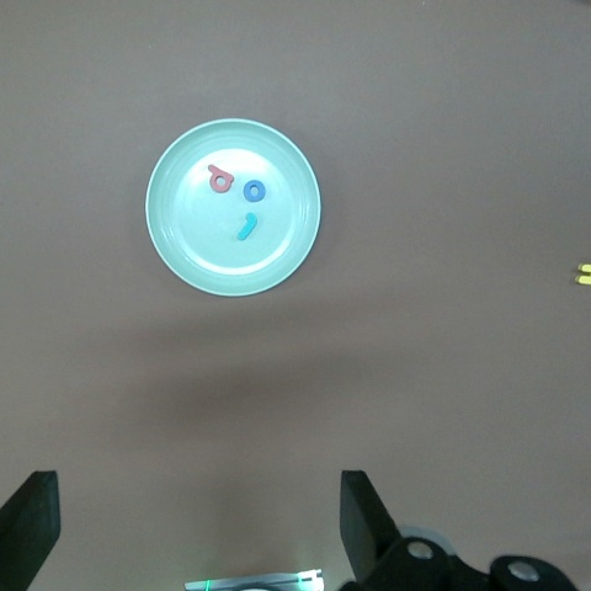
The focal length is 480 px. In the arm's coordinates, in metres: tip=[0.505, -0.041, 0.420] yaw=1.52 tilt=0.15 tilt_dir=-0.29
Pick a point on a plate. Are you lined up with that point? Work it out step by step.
Plate: at (234, 239)
Where the gripper would land: (235, 271)
Error right in the picture ~ 0.000 m
Error up in the picture ~ 0.038 m
Picture right, in the arm's axes = (cos(yaw), sin(yaw)) = (cos(1.52), sin(1.52)) = (0.051, 0.999)
Picture up, in the arm's axes = (-sin(yaw), cos(yaw)) = (-0.999, 0.051)
Move = error right * picture right + error up * picture up = 0.000 * (0.051, 0.999) + 0.038 * (-0.999, 0.051) = (-0.038, 0.002) m
New position = tip + move = (0.505, -0.041) + (-0.038, 0.002) = (0.467, -0.039) m
Distance to move = sqrt((-0.038)**2 + 0.002**2) = 0.038 m
Lined up (within 0.02 m)? 0.038 >= 0.02, so no
